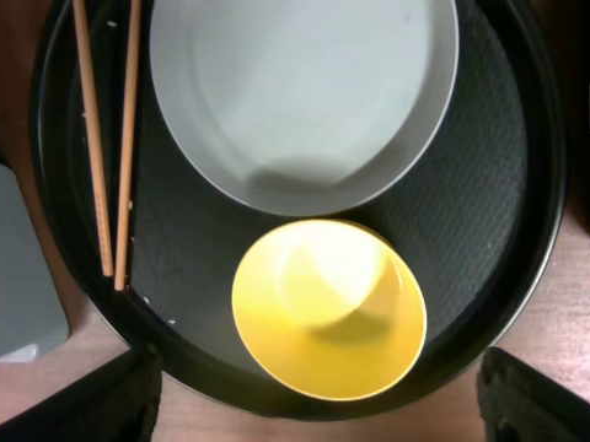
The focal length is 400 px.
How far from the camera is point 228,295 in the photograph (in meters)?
0.315

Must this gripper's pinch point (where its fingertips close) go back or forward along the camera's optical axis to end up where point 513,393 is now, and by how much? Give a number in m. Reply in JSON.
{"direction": "back", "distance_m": 0.020}

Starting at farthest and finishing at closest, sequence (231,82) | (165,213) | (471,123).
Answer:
(165,213), (231,82), (471,123)

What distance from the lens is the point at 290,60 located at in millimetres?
252

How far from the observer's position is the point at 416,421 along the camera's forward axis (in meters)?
0.299

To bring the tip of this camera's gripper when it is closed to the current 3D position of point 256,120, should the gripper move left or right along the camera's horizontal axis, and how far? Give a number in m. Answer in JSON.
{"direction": "left", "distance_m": 0.031}

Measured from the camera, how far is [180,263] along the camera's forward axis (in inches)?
12.64

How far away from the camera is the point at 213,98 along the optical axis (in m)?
0.274

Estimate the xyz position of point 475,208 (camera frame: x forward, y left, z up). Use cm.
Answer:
(24.2, -11.2, 0.8)

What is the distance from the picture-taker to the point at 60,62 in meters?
0.291

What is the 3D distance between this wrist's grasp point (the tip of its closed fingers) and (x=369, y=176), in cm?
17.4

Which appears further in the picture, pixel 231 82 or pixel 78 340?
pixel 78 340

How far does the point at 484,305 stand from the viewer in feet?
0.831

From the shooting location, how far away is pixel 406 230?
0.259m

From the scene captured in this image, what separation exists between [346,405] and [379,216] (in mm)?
147

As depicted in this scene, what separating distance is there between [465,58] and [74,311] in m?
0.379

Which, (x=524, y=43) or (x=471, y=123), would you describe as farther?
(x=471, y=123)

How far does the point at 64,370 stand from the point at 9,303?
0.102 metres

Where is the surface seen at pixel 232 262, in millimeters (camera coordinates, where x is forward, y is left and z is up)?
(306, 46, -31)

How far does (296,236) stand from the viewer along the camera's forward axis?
27.1 centimetres

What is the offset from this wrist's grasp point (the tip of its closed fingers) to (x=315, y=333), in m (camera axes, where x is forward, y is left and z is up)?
(0.196, -0.010, -0.047)

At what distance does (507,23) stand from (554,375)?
0.740 ft

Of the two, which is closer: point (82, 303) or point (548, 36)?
point (548, 36)

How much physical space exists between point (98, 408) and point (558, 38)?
0.262 metres

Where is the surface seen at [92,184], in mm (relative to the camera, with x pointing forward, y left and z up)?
(325, 160, 29)

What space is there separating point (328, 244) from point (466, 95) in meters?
0.128

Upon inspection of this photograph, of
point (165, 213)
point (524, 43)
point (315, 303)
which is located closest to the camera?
point (524, 43)
